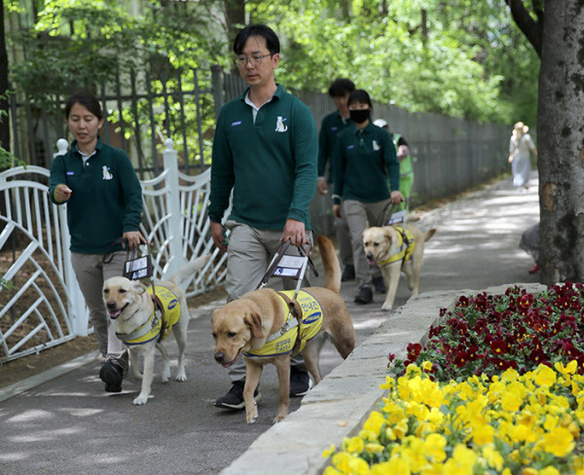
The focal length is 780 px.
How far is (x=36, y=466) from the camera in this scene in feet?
13.8

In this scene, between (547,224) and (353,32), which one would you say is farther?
(353,32)

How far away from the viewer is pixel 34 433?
480cm

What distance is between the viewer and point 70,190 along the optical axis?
541 cm

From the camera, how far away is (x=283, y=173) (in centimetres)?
494

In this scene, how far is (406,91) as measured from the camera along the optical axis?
2595 centimetres

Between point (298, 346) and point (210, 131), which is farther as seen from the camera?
point (210, 131)

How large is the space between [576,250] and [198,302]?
170 inches

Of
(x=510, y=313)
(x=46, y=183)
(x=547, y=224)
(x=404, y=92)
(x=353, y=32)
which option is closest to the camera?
(x=510, y=313)

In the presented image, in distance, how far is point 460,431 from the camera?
9.58 feet

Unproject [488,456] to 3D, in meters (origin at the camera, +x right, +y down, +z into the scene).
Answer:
(0.62, 0.70, 2.49)

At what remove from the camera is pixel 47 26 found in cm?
1316

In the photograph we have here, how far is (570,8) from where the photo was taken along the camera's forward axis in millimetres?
7094

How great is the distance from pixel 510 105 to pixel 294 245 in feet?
135

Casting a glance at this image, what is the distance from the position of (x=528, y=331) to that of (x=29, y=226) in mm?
4464

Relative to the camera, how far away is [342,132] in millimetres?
9008

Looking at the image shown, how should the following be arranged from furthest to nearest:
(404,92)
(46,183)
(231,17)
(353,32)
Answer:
(404,92) → (353,32) → (231,17) → (46,183)

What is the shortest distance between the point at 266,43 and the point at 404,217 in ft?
13.3

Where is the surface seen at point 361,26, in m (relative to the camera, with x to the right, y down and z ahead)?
(1.86, -5.63, 20.91)

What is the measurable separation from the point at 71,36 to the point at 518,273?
954 centimetres

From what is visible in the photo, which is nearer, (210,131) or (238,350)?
(238,350)

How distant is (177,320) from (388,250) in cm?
299

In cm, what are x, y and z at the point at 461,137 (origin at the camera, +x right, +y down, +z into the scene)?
(662, -389, 3050)
